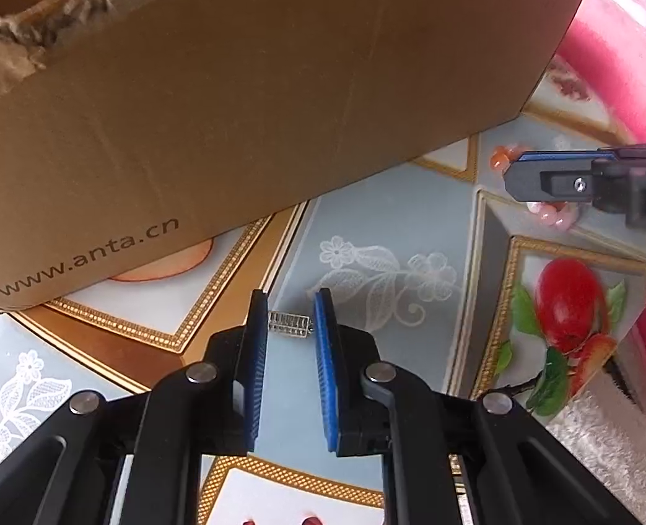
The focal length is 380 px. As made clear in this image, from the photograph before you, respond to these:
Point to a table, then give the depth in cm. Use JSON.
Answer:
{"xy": [350, 210], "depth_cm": 15.6}

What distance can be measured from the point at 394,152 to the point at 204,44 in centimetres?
10.5

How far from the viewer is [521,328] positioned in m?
0.141

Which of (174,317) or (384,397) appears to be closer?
(384,397)

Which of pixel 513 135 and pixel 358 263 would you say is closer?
pixel 358 263

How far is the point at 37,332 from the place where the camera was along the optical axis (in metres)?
0.117

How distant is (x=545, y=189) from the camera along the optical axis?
14.1 cm

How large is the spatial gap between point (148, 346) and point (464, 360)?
115 mm

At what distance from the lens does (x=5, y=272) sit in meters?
0.094

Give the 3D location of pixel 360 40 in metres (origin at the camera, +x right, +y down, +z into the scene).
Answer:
(0.011, -0.058, 0.088)

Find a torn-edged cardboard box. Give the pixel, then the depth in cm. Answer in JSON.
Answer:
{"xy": [178, 111], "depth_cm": 8.1}

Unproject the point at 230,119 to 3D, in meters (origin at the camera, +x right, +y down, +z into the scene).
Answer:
(-0.024, -0.037, 0.092)

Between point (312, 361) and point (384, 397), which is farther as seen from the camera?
point (312, 361)

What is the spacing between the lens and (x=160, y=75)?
0.225 feet

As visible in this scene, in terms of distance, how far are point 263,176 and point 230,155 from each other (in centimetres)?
2.0

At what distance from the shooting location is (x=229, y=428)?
7.1 cm

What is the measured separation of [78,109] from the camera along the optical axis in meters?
0.064

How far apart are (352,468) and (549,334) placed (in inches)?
3.80

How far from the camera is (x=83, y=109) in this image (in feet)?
0.213
